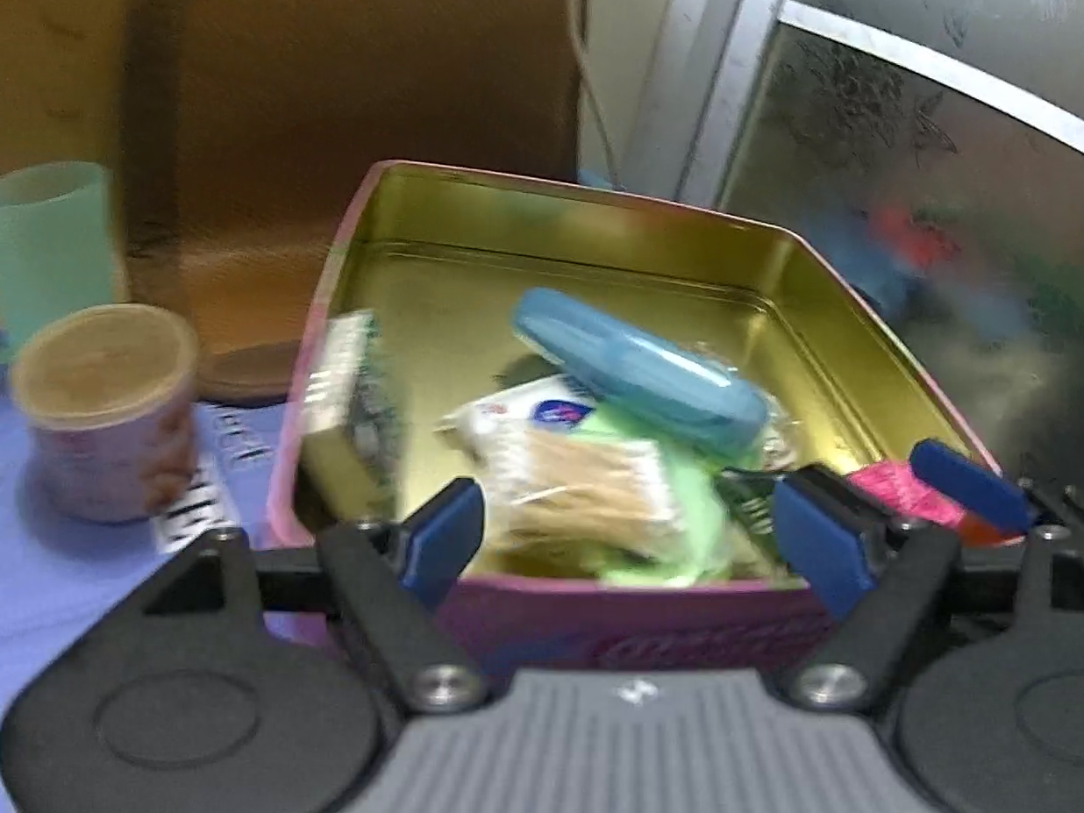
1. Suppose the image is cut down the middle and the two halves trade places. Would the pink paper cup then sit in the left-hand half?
No.
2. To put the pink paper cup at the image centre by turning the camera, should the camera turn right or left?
Left.
